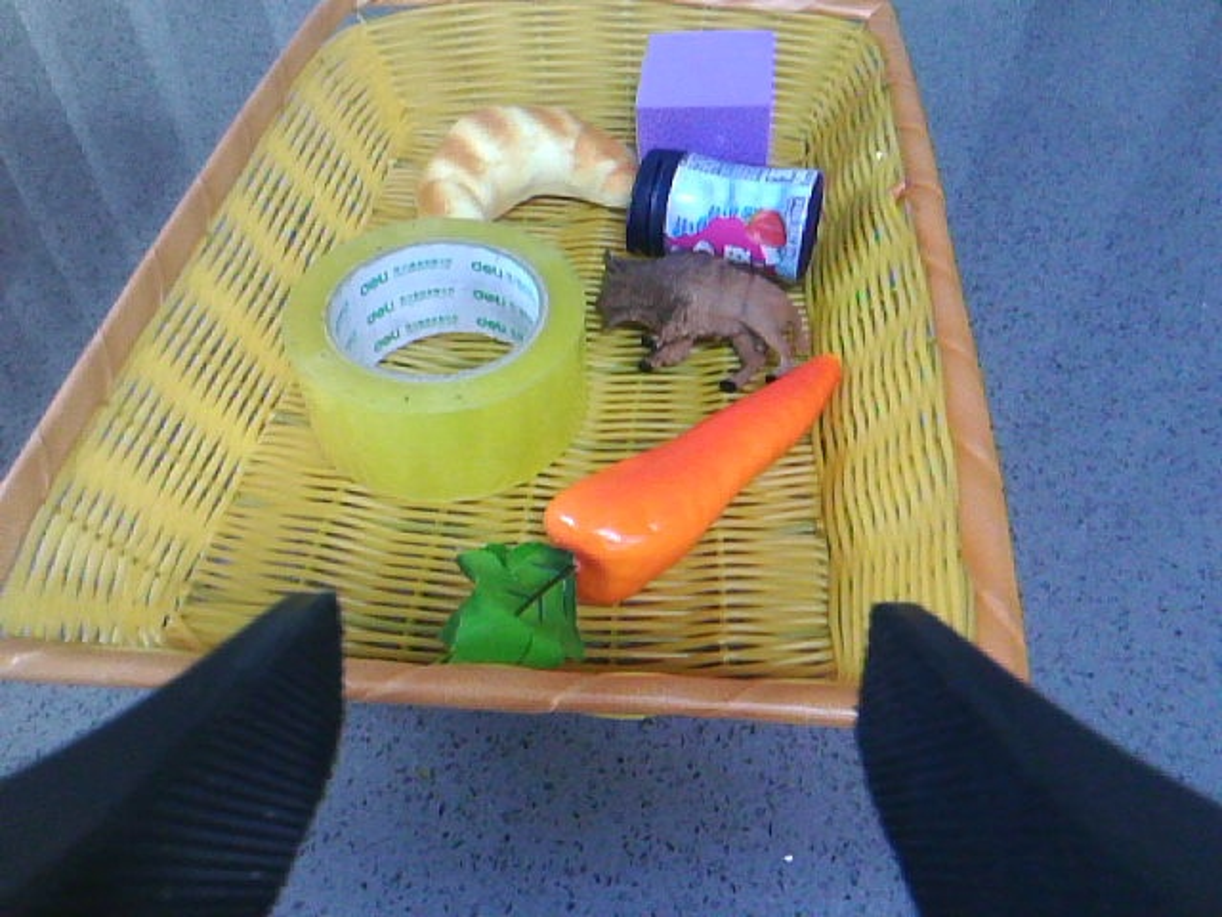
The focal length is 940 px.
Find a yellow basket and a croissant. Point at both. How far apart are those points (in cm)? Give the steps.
Yellow basket: pixel (919, 363), depth ~ 32.0 cm
Croissant: pixel (520, 157), depth ~ 43.7 cm
Difference across the image ~ 18.0 cm
Depth difference = 43.7 - 32.0 = 11.7 cm
Straight-line distance = sqrt(difference across the image**2 + depth difference**2) = sqrt(18.0**2 + 11.7**2) = 21.5 cm
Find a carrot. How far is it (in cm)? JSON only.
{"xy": [690, 478], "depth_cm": 31.1}
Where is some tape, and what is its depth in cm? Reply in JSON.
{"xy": [438, 352], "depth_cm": 40.0}
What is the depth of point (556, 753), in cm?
29.3
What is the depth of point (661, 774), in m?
0.289
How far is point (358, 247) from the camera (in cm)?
36.9
